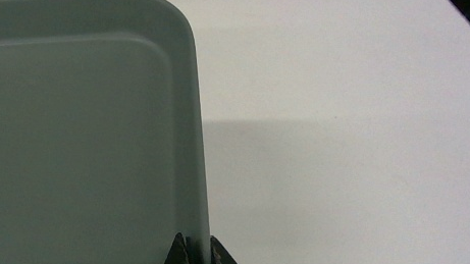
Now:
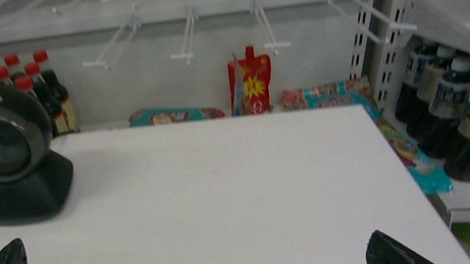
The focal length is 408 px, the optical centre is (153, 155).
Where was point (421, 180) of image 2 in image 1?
hidden
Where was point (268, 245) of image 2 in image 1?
[258, 59]
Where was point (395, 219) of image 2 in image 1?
[412, 30]
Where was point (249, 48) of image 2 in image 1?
out of view
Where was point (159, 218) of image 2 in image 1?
hidden
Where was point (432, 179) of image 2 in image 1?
hidden
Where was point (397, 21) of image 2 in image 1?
out of view
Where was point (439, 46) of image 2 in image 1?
out of view
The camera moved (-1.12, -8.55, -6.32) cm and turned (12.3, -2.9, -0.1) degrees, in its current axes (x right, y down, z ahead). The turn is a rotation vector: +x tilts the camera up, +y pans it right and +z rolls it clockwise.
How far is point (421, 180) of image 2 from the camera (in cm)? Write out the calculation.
Match in image 1: hidden, so can't triangulate
Depth by eye ≈ 68.7 cm
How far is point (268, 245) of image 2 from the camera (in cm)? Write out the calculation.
Match in image 1: (258, 59)
Lens distortion: small
With the camera's turn undone = (258, 59) rotated by (-12.3, 2.9, 0.1) degrees = (277, 148)
Disparity in y = 148 − 245 = -97 px
Pixels from centre = 148 − 155 = -7 px
Depth = (focal length × move down − pixels from centre × move ahead) / disparity = (408 × (-8.55) − (-7) × (-6.32)) / (-97) = (-3488.4 − 44.24) / (-97) = -3532.64 / (-97) = 36.4 cm
